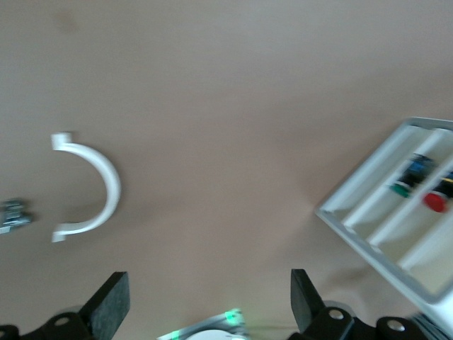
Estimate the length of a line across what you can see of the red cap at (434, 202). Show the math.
Physical span: about 2.7 cm
Endpoints: (430, 209), (440, 194)
Apparent span = sqrt((440 - 430)^2 + (209 - 194)^2) = 18 px
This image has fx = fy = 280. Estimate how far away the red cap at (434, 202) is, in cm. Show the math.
Depth = focal length * physical span / apparent span = 280 * 2.7 / 18 = 42.0 cm
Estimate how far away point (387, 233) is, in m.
0.45
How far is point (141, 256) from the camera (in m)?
0.55
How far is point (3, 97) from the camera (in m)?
0.41
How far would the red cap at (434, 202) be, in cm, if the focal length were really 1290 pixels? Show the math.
Depth = focal length * physical span / apparent span = 1290 * 2.7 / 18 = 193.5 cm
